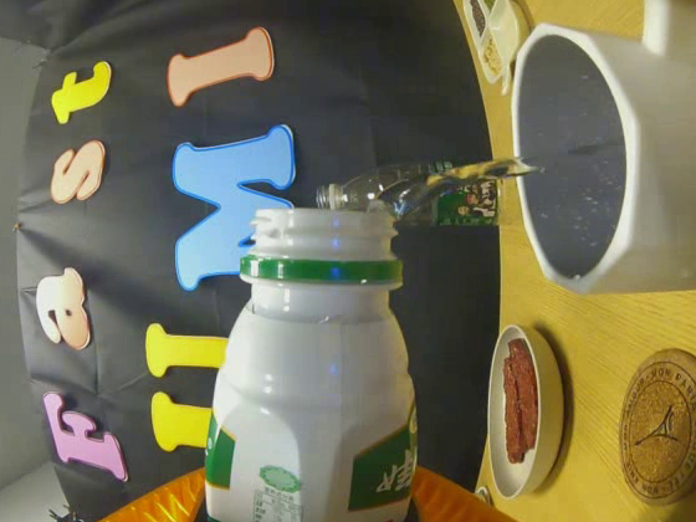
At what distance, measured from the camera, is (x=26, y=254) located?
0.91 meters

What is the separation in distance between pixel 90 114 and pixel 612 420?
3.924 feet

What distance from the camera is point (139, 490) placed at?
2.698 ft

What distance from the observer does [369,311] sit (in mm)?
88

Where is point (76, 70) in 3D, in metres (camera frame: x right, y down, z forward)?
(-0.738, -0.654, 0.842)

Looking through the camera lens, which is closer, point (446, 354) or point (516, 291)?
point (516, 291)

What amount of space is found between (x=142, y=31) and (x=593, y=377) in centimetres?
117.0

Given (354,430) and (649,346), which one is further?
(649,346)

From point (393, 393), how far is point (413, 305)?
63.2 centimetres

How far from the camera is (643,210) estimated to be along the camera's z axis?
6.3 centimetres

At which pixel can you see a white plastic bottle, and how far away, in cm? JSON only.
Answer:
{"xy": [310, 421], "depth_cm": 7.8}

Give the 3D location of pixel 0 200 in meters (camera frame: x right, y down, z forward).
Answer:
(-1.628, -0.392, 1.401)

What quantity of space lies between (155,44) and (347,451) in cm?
109.1

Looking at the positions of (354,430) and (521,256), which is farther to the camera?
(521,256)

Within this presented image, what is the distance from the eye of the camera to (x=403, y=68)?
0.70 metres

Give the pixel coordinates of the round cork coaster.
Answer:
[669, 428]

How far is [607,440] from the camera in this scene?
0.21 m

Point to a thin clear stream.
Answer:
(486, 173)

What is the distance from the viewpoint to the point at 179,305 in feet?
2.63

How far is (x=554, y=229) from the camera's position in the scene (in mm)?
116
